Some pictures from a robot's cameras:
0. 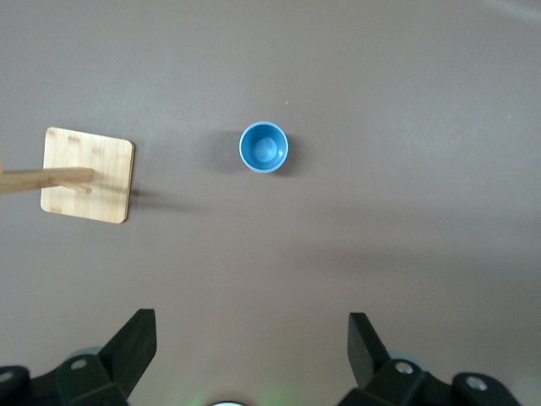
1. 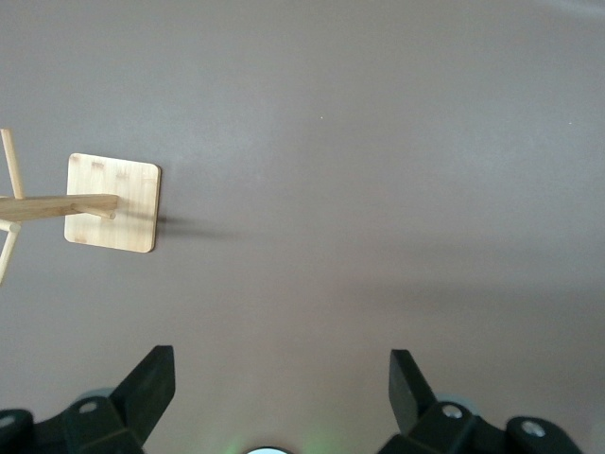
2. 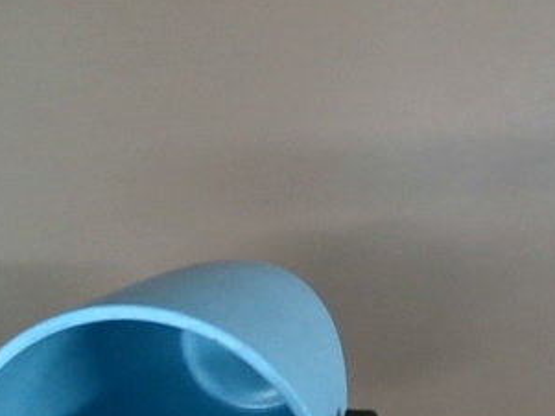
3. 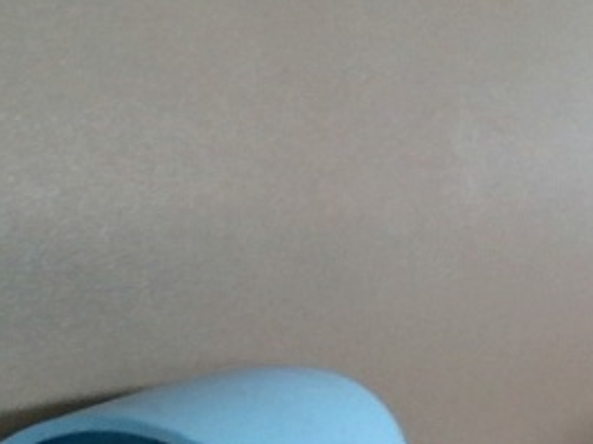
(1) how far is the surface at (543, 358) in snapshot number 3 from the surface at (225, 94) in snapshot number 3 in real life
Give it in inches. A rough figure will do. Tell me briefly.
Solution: I get 7 inches.
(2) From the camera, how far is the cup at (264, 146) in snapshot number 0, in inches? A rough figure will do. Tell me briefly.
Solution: Somewhere near 24 inches.
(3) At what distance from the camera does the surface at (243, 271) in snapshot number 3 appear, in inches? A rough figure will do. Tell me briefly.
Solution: That's 9 inches.
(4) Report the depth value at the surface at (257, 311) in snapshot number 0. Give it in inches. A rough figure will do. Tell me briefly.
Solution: 26 inches, roughly.
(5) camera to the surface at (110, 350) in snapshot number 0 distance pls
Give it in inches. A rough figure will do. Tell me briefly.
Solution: Its depth is about 5 inches.
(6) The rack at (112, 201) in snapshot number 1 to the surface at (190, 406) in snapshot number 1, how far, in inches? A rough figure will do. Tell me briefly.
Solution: My estimate is 16 inches.
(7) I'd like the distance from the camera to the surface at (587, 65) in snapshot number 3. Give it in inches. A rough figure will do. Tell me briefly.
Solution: Maybe 16 inches.
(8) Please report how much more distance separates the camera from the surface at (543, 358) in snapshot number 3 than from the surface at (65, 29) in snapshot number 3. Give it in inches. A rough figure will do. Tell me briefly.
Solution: About 5 inches.
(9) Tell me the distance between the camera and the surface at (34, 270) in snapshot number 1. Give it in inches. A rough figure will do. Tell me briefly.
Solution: Somewhere near 27 inches.
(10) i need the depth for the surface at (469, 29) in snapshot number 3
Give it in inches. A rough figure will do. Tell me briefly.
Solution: 13 inches from the camera.
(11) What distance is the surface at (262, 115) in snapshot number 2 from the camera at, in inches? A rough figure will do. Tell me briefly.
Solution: It's about 14 inches away.
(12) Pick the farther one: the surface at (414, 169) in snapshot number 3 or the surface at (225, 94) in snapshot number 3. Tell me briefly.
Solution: The surface at (414, 169) in snapshot number 3.
